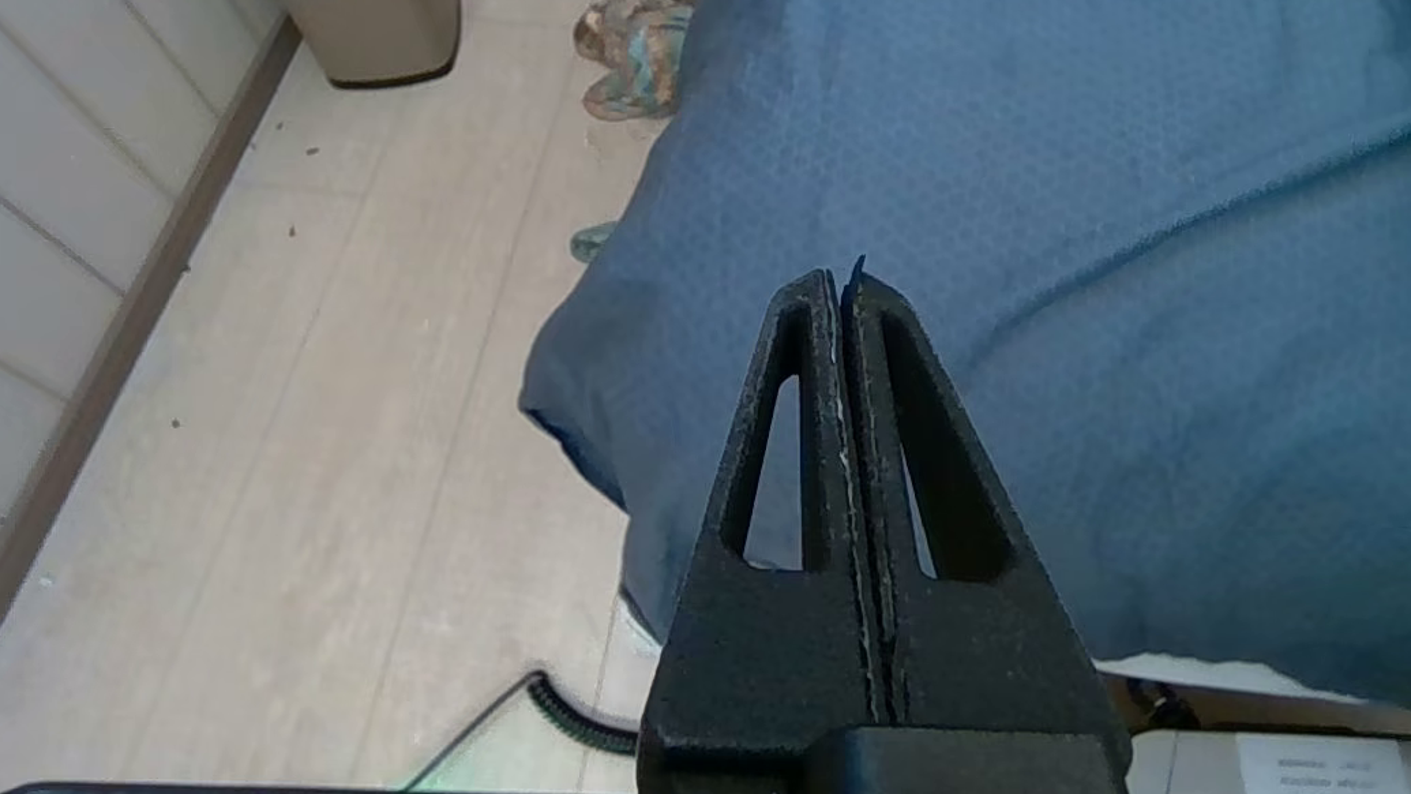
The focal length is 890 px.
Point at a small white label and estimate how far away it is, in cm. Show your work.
Position in the image: (1306, 771)
Endpoints: (1242, 772), (1404, 772)
Span in pixels = 1404 − 1242 = 162 px
True span ≈ 10.0 cm
Depth = focal length × true span ÷ span in pixels = 890 × 10.0 ÷ 162 = 54.9 cm
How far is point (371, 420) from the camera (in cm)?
97.5
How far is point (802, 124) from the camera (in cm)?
34.5
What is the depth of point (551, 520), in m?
0.92
